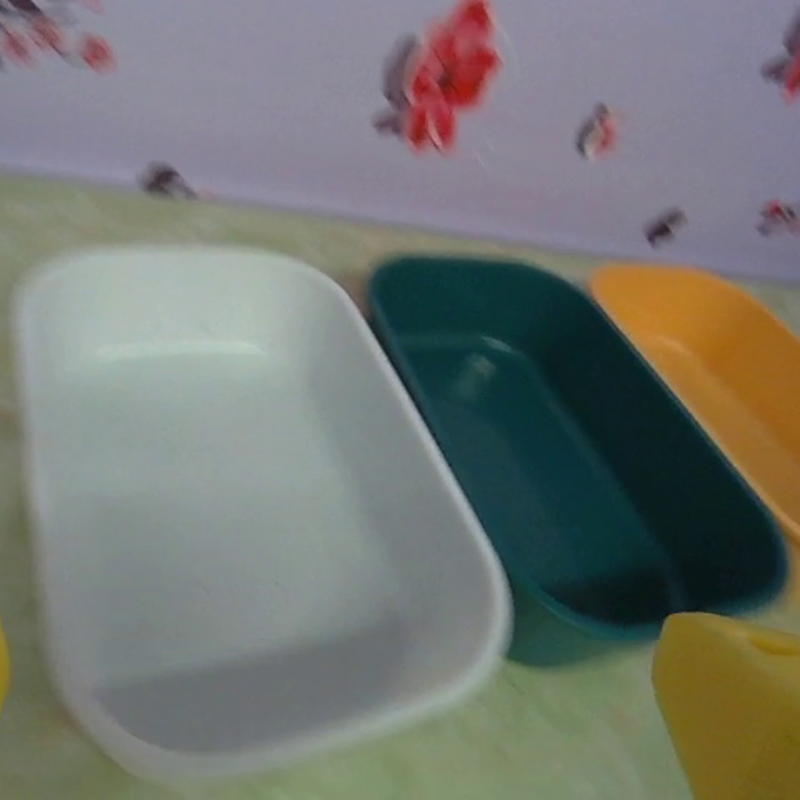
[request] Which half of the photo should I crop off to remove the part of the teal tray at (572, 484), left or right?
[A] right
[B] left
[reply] [A] right
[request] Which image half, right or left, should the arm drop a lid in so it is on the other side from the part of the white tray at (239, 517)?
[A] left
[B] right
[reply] [B] right
